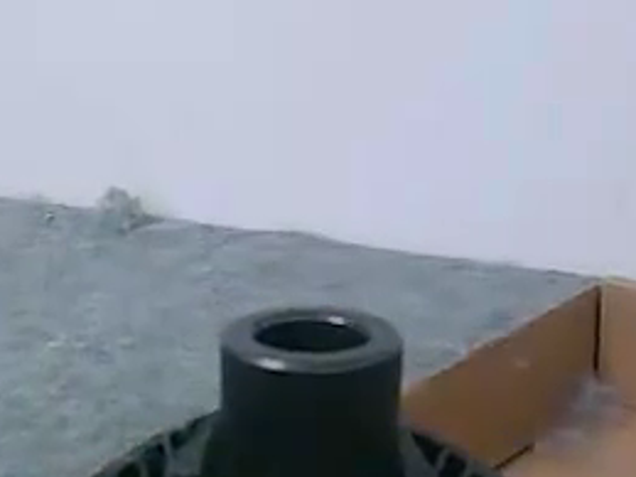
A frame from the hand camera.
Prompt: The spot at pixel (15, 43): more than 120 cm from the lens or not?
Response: no

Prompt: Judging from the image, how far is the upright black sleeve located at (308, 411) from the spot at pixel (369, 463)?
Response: The distance is about 1.0 cm.

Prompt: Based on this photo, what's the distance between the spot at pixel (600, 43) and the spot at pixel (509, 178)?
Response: Roughly 7.5 cm.

